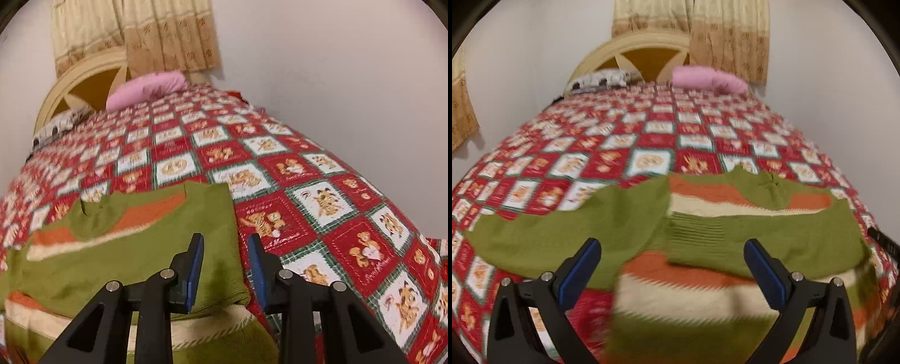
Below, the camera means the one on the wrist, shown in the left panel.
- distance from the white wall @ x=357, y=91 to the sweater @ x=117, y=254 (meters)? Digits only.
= 1.282
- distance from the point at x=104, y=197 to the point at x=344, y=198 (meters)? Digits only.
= 0.405
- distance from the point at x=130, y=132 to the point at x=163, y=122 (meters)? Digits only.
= 0.124
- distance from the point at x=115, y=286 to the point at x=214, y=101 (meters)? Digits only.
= 0.759
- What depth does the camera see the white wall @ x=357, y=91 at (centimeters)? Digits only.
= 77.7
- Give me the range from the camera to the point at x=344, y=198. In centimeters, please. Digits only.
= 23.0
